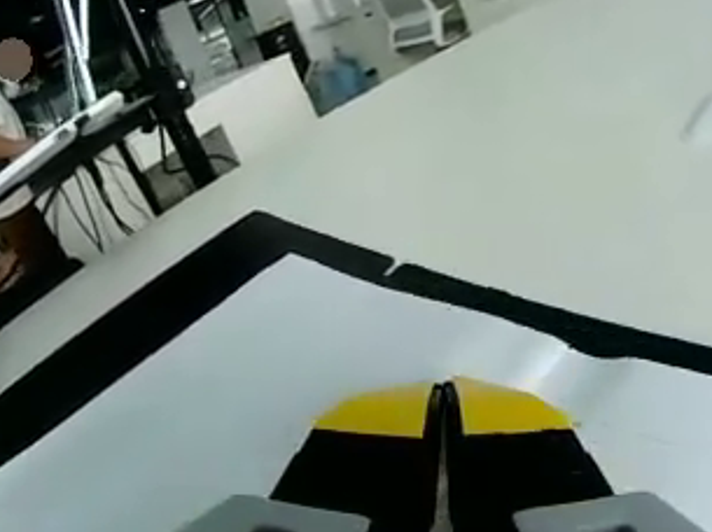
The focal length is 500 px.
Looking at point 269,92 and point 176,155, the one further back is point 269,92.
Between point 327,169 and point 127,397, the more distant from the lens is point 327,169.
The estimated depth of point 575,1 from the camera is 61 centimetres.
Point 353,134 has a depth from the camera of 45 centimetres.
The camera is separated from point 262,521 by 6 centimetres.
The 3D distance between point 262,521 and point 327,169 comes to 34 centimetres.
